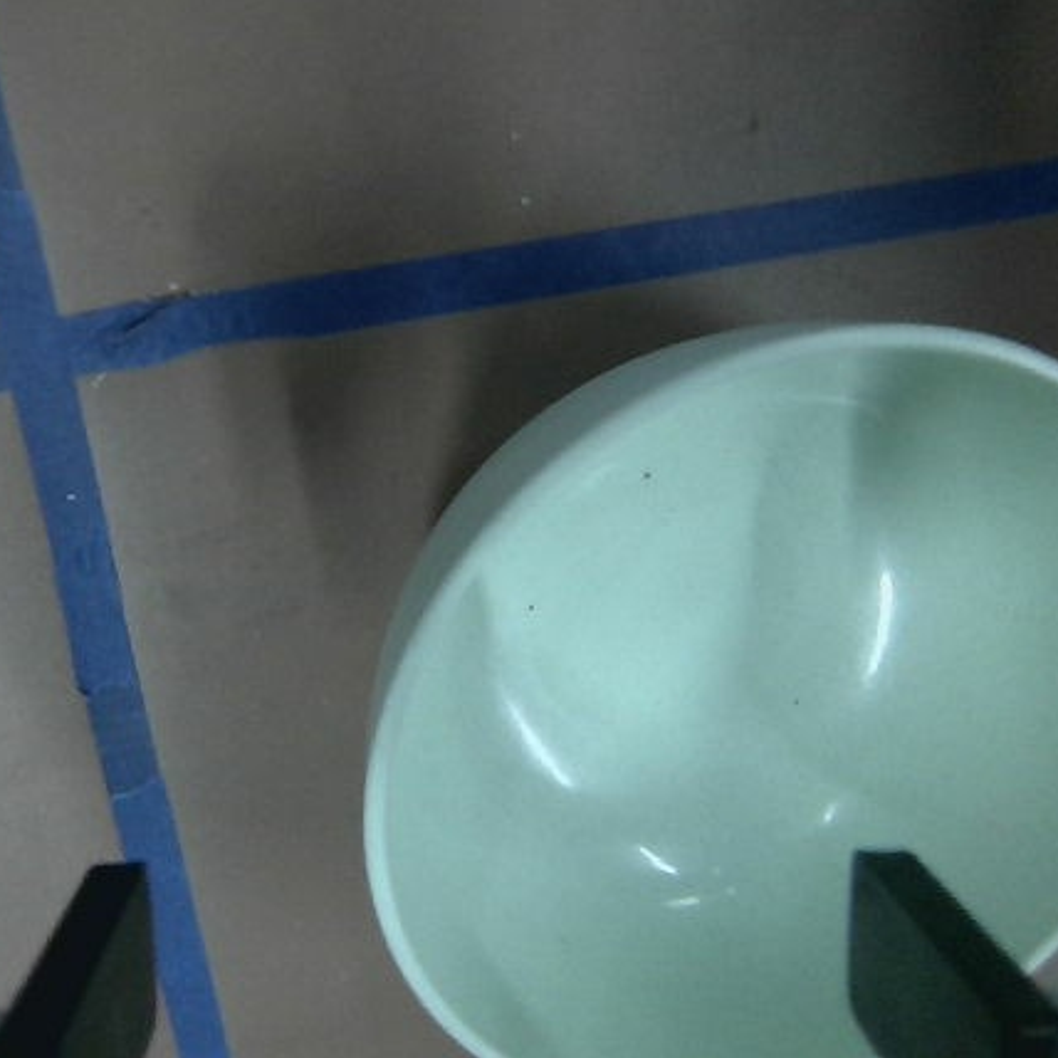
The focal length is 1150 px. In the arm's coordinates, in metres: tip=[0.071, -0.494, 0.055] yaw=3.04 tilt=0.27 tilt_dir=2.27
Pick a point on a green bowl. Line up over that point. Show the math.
Green bowl: pixel (802, 596)
Going straight down, the gripper lands at: (437, 751)
Gap right in the picture ≈ 0.076 m
Gap up in the picture ≈ 0.012 m
Picture right, in the arm's axes = (cos(yaw), sin(yaw)) = (cos(3.04), sin(3.04)) = (-0.995, 0.101)
Picture up, in the arm's axes = (-sin(yaw), cos(yaw)) = (-0.101, -0.995)
Move = gap right × picture right + gap up × picture up = 0.076 × (-0.995, 0.101) + 0.012 × (-0.101, -0.995) = (-0.077, -0.004) m
New position = tip + move = (0.071, -0.494) + (-0.077, -0.004) = (-0.006, -0.498) m
Distance to move = √((-0.077)² + (-0.004)²) = 0.077 m
Lined up already (within 0.02 m)? 0.077 ≥ 0.02, so no
